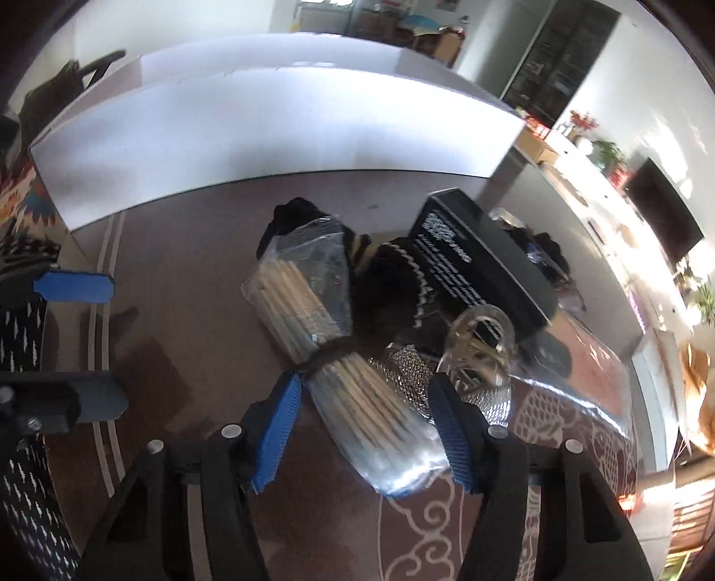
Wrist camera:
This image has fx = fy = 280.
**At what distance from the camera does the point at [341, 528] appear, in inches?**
3.9 inches.

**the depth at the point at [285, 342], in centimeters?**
11.5 centimeters.

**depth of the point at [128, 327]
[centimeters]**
11.3 centimeters.

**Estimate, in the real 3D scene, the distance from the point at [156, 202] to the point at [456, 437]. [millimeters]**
238 millimeters.

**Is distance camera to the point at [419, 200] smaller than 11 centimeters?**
No.

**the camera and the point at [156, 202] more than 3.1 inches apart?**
Yes.

